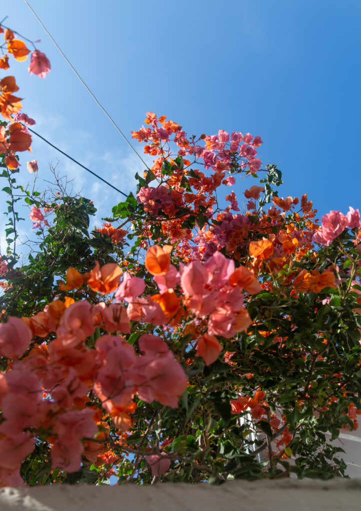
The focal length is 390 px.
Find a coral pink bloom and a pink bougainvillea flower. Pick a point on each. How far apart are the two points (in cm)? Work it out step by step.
Coral pink bloom: pixel (115, 371), depth ≈ 32.8 cm
Pink bougainvillea flower: pixel (77, 322), depth ≈ 34.3 cm
Offset in the image plane ≈ 5.3 cm
Depth offset = 34.3 − 32.8 = 1.5 cm
Straight-line distance = √(offset in the image plane² + depth offset²) = √(5.3² + 1.5²) = 5.5 cm
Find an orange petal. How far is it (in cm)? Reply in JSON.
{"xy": [208, 348], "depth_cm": 41.1}
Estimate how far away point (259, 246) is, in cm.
58.1
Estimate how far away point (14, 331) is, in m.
0.36
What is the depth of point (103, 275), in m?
0.45
